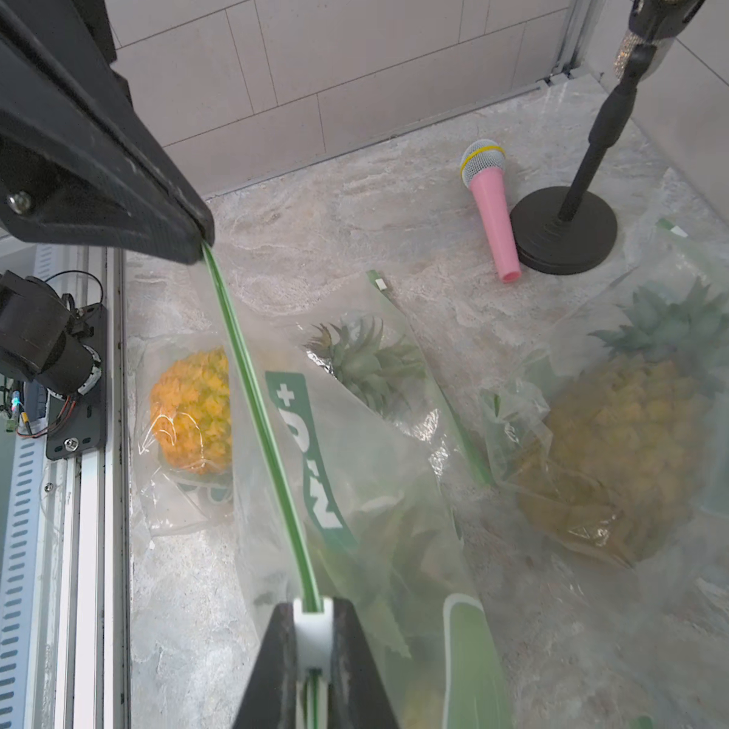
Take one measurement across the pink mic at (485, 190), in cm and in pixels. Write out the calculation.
True size ≈ 16.2 cm
Edges: (479, 140), (497, 275)
Apparent size = √((497 − 479)² + (275 − 140)²) = 136 px
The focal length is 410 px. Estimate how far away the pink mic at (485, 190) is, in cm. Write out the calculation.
Depth = focal length × true size ÷ apparent size = 410 × 16.2 ÷ 136 = 48.8 cm
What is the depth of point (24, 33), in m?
0.112
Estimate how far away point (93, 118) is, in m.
0.119
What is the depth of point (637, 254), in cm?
46.3
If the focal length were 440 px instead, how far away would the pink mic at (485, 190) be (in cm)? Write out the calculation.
Depth = focal length × true size ÷ apparent size = 440 × 16.2 ÷ 136 = 52.4 cm
